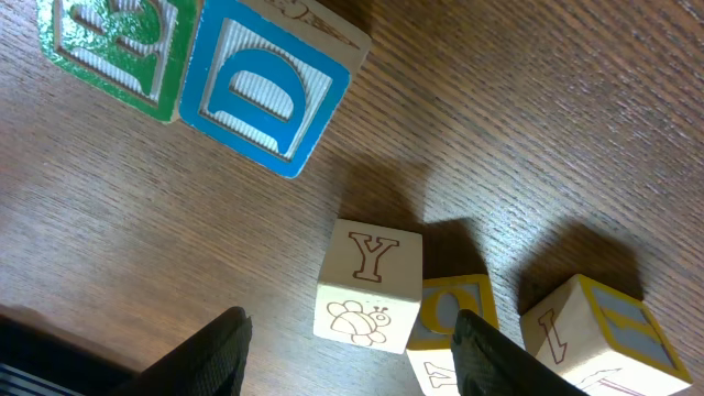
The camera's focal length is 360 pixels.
Relative to the jaws, the side-to-side position of the green-faced block at pixel (116, 42) is 4.6 centimetres left.
Along the camera's viewing axis, the green-faced block at pixel (116, 42) is 7.0 centimetres out.
